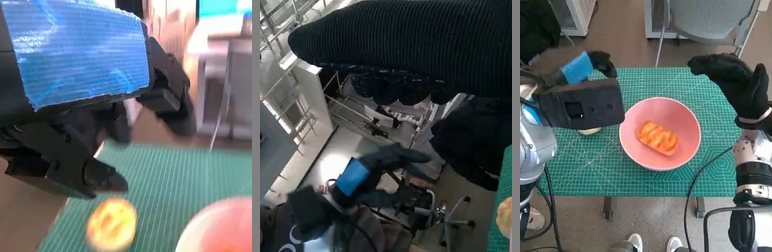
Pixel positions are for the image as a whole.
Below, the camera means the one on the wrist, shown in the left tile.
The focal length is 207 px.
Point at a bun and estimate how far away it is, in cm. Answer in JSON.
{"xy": [111, 225], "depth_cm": 30.5}
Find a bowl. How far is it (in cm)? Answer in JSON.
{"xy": [250, 220], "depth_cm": 26.7}
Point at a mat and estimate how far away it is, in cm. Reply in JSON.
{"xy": [187, 173], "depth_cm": 43.6}
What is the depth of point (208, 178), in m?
0.421
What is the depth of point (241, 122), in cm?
110.1
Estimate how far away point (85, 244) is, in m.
0.327
